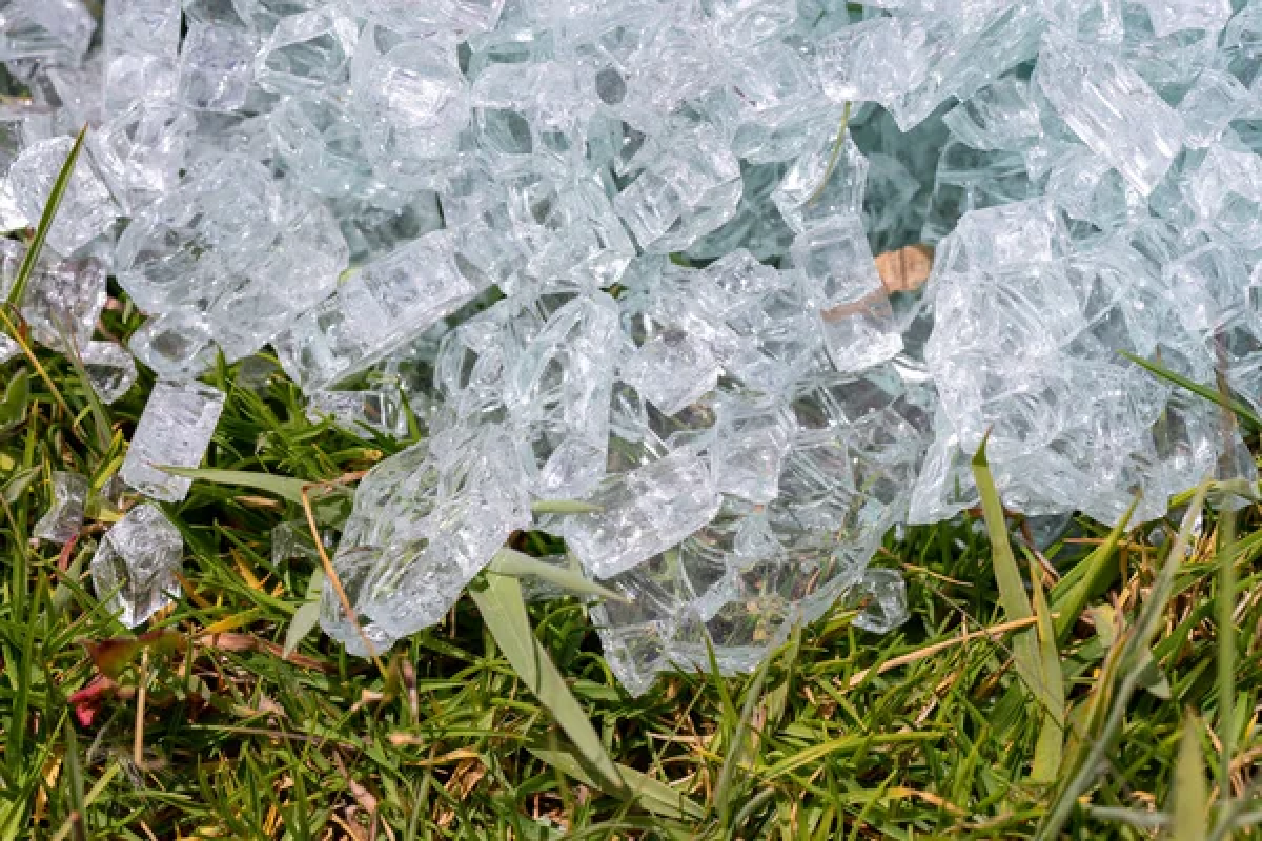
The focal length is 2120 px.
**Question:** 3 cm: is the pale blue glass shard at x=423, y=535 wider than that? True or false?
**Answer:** false

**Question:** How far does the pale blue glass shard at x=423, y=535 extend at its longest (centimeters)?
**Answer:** 2.6 cm end to end.

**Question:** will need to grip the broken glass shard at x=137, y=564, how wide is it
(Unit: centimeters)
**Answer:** Around 0.9 cm, I'd say.

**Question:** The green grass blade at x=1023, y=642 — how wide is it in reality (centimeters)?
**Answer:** Around 0.4 cm, I'd say.

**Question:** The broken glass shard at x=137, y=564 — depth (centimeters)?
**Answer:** 21.6 cm.

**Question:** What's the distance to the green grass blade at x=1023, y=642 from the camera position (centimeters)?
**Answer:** Looks like 20.7 cm.

